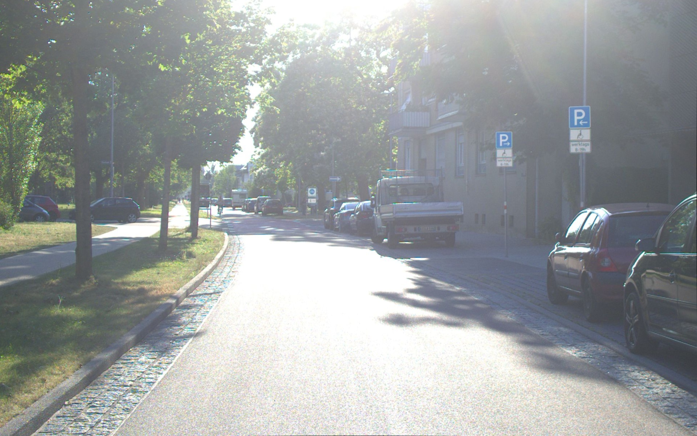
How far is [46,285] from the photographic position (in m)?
20.6

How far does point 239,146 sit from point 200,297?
837 inches

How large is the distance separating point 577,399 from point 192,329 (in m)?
6.33

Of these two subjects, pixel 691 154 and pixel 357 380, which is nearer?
pixel 357 380

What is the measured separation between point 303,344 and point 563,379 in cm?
329

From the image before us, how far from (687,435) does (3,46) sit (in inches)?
542

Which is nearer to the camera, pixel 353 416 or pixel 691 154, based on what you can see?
pixel 353 416

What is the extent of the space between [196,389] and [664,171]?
31.2 m

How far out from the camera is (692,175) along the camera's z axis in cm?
3549

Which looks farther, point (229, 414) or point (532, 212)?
point (532, 212)

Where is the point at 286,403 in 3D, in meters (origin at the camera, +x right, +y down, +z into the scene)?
(-0.48, 1.51, 10.00)

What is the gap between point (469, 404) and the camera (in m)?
9.85

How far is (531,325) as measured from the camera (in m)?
15.8

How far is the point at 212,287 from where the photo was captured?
21116mm

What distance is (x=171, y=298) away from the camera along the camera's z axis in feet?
58.6

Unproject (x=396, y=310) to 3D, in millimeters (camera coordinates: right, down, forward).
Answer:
(697, 1334, 17183)

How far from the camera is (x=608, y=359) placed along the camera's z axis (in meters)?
12.8

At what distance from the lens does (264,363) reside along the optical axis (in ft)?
40.1

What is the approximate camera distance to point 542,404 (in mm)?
9982

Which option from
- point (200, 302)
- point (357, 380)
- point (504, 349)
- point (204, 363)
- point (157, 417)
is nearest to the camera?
point (157, 417)

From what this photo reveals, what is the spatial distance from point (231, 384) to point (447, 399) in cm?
204

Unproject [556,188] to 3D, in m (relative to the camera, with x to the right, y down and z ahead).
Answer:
(7.32, -0.88, 43.33)

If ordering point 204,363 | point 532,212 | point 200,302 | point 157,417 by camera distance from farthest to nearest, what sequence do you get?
point 532,212 → point 200,302 → point 204,363 → point 157,417
